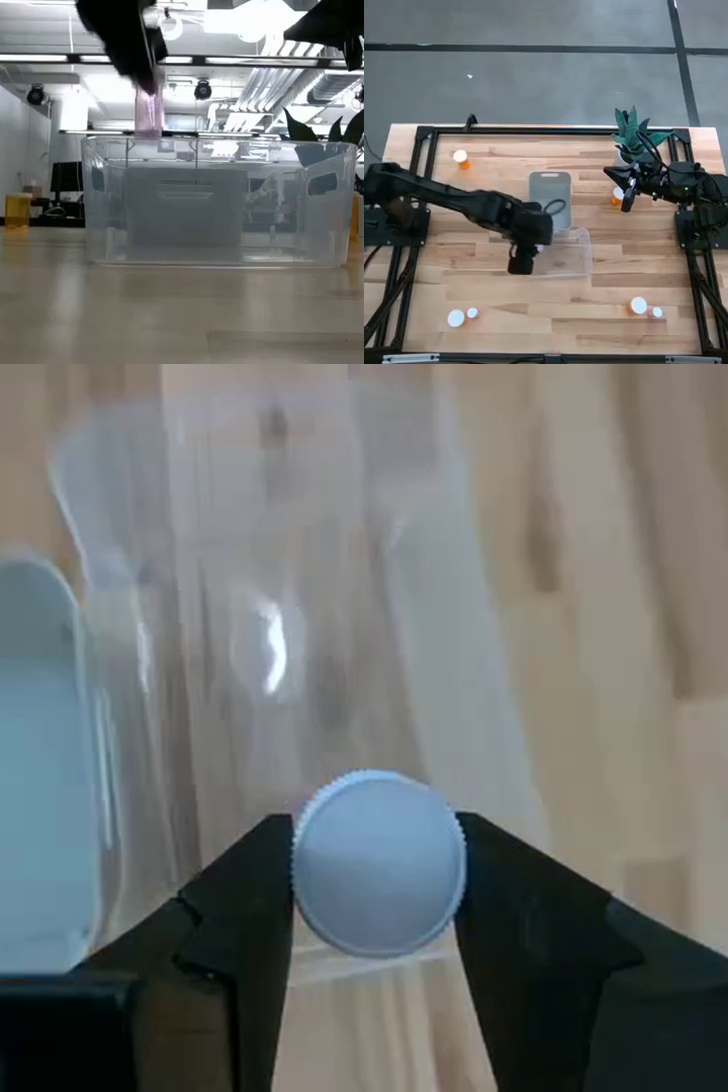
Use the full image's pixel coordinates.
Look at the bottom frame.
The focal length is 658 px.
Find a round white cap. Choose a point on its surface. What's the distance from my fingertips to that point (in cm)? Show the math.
Where the fingertips would meet: at (380, 848), depth ≈ 11.0 cm
Round white cap: at (376, 862), depth ≈ 10.0 cm
Ahead = object depth − fingertip depth = 10.0 − 11.0 = -1.0 cm
Right of the fingertips ≈ -0.1 cm
Down from the fingertips ≈ 0.1 cm
Total distance = √(ahead² + right² + down²) = √((-1.0)² + (-0.1)² + 0.1²) = 1.0 cm
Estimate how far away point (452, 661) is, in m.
0.30
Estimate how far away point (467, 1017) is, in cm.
28.0
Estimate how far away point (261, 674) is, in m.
0.29
